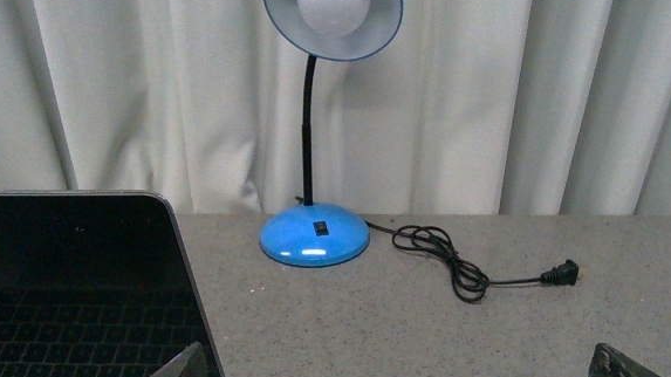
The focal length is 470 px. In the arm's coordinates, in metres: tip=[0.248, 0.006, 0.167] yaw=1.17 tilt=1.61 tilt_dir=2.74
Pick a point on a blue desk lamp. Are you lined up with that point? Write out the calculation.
Blue desk lamp: at (339, 11)
Spot straight below the gripper: below the picture
Error right in the picture ≈ -0.018 m
Error up in the picture ≈ 0.324 m
Picture right, in the arm's axes = (cos(yaw), sin(yaw)) = (cos(1.17), sin(1.17)) = (0.390, 0.921)
Picture up, in the arm's axes = (-sin(yaw), cos(yaw)) = (-0.921, 0.390)
Move = error right × picture right + error up × picture up = -0.018 × (0.390, 0.921) + 0.324 × (-0.921, 0.390) = (-0.305, 0.110) m
New position = tip + move = (0.248, 0.006) + (-0.305, 0.110) = (-0.057, 0.116) m
Distance to move = √((-0.305)² + 0.110²) = 0.324 m
Lined up (within 0.02 m)? 0.324 ≥ 0.02, so no
